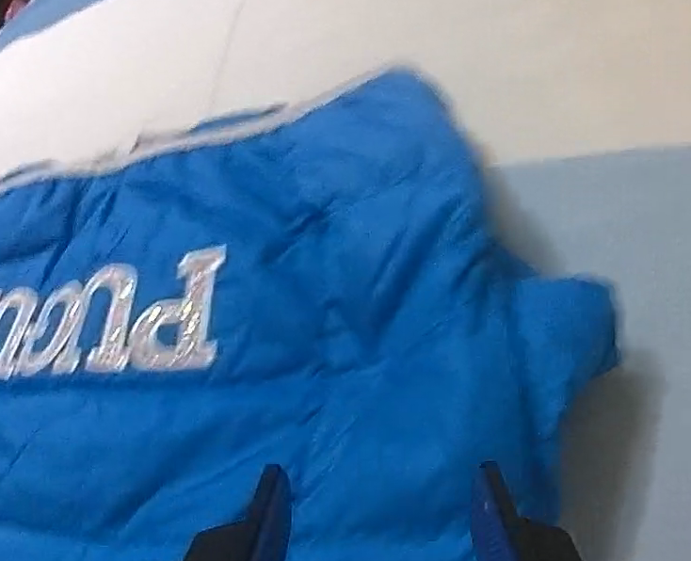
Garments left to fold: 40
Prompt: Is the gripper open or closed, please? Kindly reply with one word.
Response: Open

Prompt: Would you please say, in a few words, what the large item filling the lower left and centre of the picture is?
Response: A blue quilted garment

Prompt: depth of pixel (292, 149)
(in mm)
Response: Along the camera's viewing axis, pixel (292, 149) is 240 millimeters out.

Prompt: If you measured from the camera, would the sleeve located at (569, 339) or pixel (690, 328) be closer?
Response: Out of the sleeve located at (569, 339) and pixel (690, 328), closest to the camera is the sleeve located at (569, 339).

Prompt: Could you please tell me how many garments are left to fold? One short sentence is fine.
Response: There are 40 garments left to fold.

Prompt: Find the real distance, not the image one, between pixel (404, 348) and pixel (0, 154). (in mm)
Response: The straight-line distance between pixel (404, 348) and pixel (0, 154) is 425 millimeters.

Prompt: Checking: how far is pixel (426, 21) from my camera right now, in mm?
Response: The depth at pixel (426, 21) is 339 millimeters.

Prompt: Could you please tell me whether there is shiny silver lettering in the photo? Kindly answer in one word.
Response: Yes

